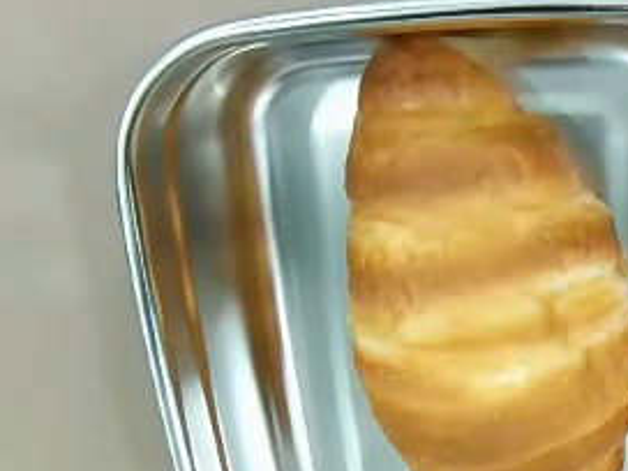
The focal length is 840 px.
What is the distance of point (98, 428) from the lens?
255 mm

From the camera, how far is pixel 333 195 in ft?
0.692

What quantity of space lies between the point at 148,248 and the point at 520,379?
0.080 metres

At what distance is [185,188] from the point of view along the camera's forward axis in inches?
7.25

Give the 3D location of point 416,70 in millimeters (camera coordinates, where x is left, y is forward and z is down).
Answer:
(-21, 175, -35)

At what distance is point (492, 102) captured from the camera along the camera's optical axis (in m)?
0.174

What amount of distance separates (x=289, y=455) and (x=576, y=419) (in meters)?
0.090

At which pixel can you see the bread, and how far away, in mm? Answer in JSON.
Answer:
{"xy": [495, 342], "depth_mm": 165}

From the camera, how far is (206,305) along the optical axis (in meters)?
0.194

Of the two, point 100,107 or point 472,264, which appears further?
point 100,107

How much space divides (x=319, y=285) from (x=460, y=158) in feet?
0.210

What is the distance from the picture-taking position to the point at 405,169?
0.566 ft

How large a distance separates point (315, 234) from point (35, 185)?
8.5 cm

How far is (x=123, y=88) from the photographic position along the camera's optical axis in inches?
8.68

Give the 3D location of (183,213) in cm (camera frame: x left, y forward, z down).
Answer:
(2.9, 18.5, -0.5)

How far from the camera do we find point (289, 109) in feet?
0.675

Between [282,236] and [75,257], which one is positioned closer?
[282,236]

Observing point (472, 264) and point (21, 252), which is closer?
point (472, 264)
